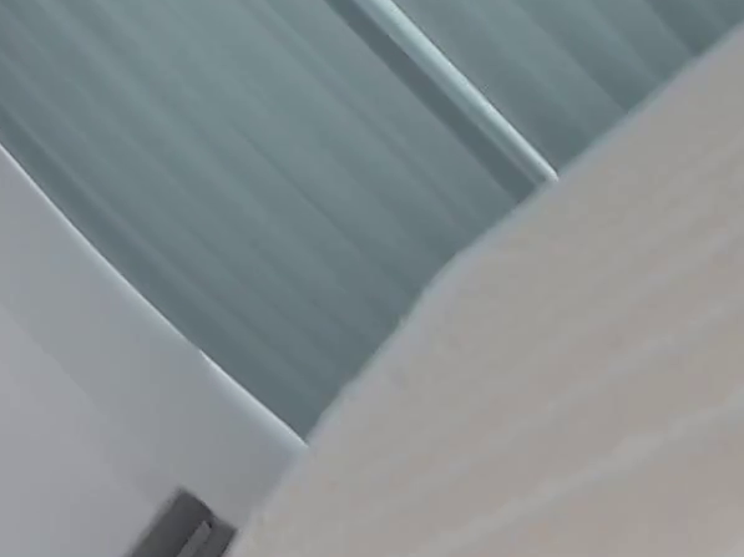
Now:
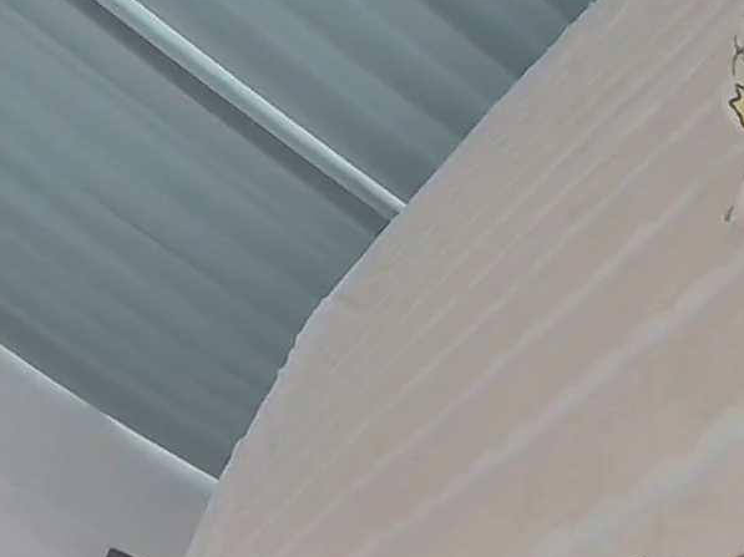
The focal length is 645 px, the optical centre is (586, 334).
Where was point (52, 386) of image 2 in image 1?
[154, 317]
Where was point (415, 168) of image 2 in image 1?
[574, 139]
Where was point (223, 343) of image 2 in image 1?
[338, 298]
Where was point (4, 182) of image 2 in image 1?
[142, 99]
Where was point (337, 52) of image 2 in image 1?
[512, 7]
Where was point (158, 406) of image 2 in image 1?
[258, 354]
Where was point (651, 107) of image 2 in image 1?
out of view
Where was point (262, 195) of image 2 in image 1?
[408, 146]
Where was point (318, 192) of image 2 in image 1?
[467, 151]
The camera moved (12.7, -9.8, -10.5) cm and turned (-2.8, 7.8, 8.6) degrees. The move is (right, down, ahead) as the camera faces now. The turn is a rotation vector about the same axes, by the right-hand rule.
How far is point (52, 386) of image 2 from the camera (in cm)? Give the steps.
In image 1: (154, 317)
Lens distortion: too large to triangulate
Estimated depth ≈ 207.6 cm
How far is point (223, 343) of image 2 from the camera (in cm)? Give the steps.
In image 1: (338, 298)
Lens distortion: too large to triangulate
Estimated depth ≈ 195.4 cm
